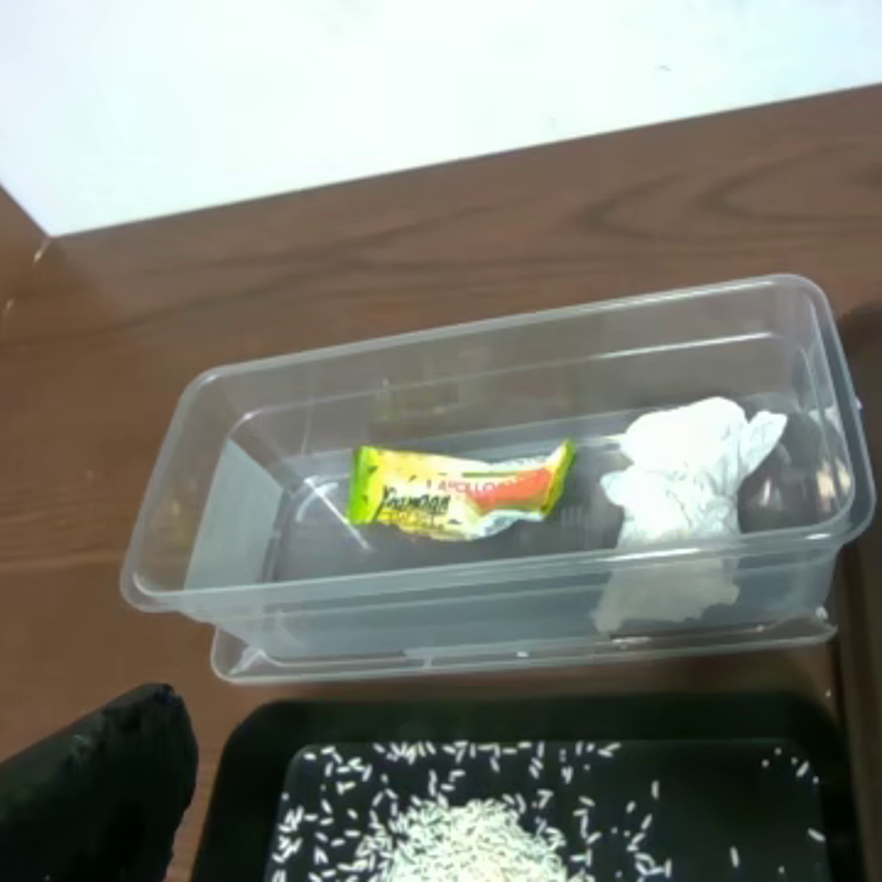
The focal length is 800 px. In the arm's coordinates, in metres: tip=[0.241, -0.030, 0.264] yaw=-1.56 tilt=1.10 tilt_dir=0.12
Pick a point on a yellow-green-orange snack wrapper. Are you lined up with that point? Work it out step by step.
Yellow-green-orange snack wrapper: at (447, 498)
Going straight down, the gripper lands: below the image
Gap right in the image ≈ -0.104 m
Gap up in the image ≈ 0.197 m
Image right, in the arm's axes = (cos(yaw), sin(yaw)) = (cos(-1.56), sin(-1.56)) = (0.011, -1.000)
Image up, in the arm's axes = (-sin(yaw), cos(yaw)) = (1.000, 0.011)
Move = gap right · image right + gap up · image up = -0.104 · (0.011, -1.000) + 0.197 · (1.000, 0.011) = (0.196, 0.106) m
Goal = tip + move = (0.241, -0.030) + (0.196, 0.106) = (0.437, 0.076) m
Distance to move = √(0.196² + 0.106²) = 0.223 m
Lined up (within 0.02 m)? 0.223 ≥ 0.02, so no
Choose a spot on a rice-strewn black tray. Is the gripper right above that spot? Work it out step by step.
Rice-strewn black tray: at (674, 755)
Going straight down, the gripper lands: below the image
Gap right in the image ≈ 0.002 m
Gap up in the image ≈ 0.066 m
Image right, in the arm's axes = (cos(yaw), sin(yaw)) = (cos(-1.56), sin(-1.56)) = (0.011, -1.000)
Image up, in the arm's axes = (-sin(yaw), cos(yaw)) = (1.000, 0.011)
Move = gap right · image right + gap up · image up = 0.002 · (0.011, -1.000) + 0.066 · (1.000, 0.011) = (0.066, -0.001) m
Goal = tip + move = (0.241, -0.030) + (0.066, -0.001) = (0.307, -0.031) m
Distance to move = √(0.066² + (-0.001)²) = 0.066 m
Lined up (within 0.02 m)? 0.066 ≥ 0.02, so no
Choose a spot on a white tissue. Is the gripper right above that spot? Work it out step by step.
White tissue: at (697, 444)
Going straight down, the gripper lands: below the image
Gap right in the image ≈ 0.028 m
Gap up in the image ≈ 0.204 m
Image right, in the arm's axes = (cos(yaw), sin(yaw)) = (cos(-1.56), sin(-1.56)) = (0.011, -1.000)
Image up, in the arm's axes = (-sin(yaw), cos(yaw)) = (1.000, 0.011)
Move = gap right · image right + gap up · image up = 0.028 · (0.011, -1.000) + 0.204 · (1.000, 0.011) = (0.204, -0.026) m
Goal = tip + move = (0.241, -0.030) + (0.204, -0.026) = (0.445, -0.056) m
Distance to move = √(0.204² + (-0.026)²) = 0.206 m
Lined up (within 0.02 m)? 0.206 ≥ 0.02, so no
